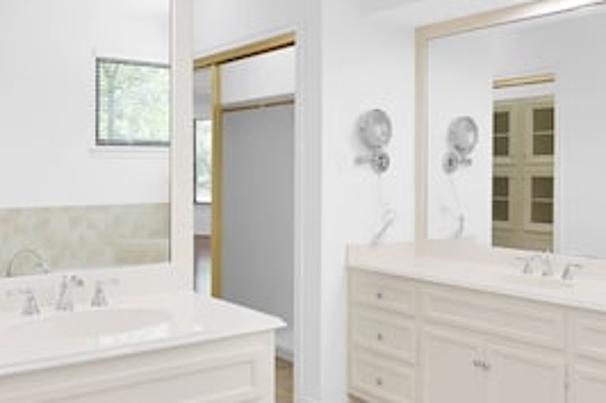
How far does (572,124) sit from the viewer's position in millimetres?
3461

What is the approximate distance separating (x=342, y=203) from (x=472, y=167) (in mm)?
770

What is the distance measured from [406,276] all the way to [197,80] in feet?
7.91

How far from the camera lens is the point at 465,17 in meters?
3.75

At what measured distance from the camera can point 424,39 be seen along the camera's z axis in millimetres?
3963

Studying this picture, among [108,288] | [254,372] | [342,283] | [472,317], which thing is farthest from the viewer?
[342,283]

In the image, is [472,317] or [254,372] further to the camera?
[472,317]

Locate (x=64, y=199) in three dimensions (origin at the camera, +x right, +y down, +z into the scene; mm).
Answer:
(-833, -11, 2342)

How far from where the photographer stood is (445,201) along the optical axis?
396cm

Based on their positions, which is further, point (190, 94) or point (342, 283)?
point (342, 283)

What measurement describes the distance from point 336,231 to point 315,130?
21.9 inches

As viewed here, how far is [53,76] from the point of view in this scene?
7.66 ft

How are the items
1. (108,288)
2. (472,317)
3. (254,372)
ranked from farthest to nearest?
1. (472,317)
2. (108,288)
3. (254,372)

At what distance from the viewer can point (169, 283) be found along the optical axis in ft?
8.13

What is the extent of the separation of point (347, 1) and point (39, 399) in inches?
109

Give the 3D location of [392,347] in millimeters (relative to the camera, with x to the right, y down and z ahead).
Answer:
(456, 746, 3589)

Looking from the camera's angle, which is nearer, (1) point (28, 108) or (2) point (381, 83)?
(1) point (28, 108)

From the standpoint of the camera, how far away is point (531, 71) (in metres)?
3.59

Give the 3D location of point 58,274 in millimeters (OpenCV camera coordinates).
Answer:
(-823, 241, 2258)

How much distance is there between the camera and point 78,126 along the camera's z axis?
238cm

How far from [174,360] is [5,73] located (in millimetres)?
1153

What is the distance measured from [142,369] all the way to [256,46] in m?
2.88

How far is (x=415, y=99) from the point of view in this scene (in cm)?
401
